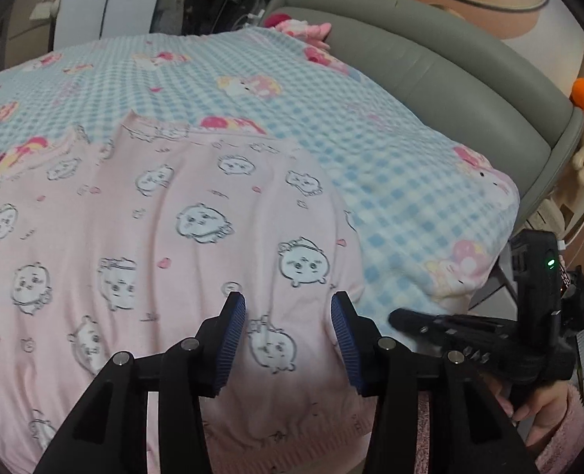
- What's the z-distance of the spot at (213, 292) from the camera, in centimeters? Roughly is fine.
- 15 cm
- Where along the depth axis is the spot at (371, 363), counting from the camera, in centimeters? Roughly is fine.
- 7 cm
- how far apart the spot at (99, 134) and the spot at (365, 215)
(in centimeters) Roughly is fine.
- 36 cm
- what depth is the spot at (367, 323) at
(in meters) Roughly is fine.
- 0.09 m
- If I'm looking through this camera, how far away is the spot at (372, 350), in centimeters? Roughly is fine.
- 8 cm
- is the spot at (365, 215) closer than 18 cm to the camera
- no
